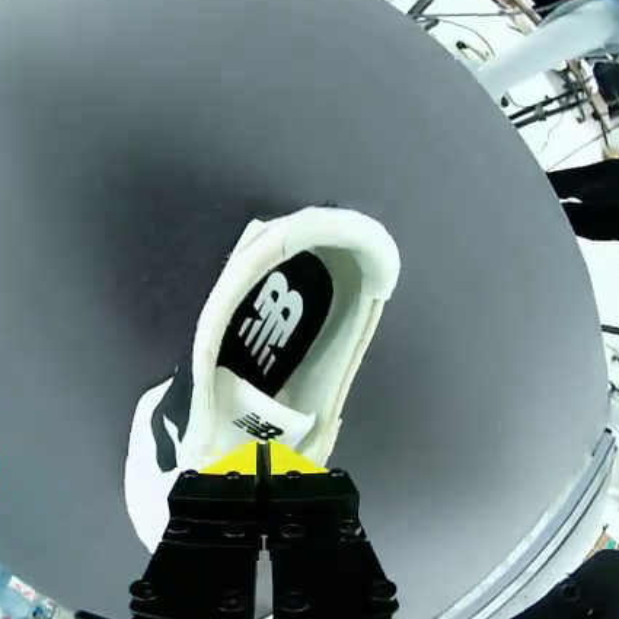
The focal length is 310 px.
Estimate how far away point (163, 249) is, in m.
0.21
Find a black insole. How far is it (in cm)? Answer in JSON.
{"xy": [276, 324], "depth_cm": 18.6}
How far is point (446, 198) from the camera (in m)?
0.23
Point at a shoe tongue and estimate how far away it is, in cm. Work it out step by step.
Location: (249, 414)
Opposite edges: (215, 404), (296, 446)
Span in the image = √((296 - 215)² + (446 - 404)²) = 91 px
Physical span ≈ 4.4 cm
Distance = focal length · physical span / span in the image = 310 · 4.4 / 91 = 15.0 cm
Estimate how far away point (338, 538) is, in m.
0.06
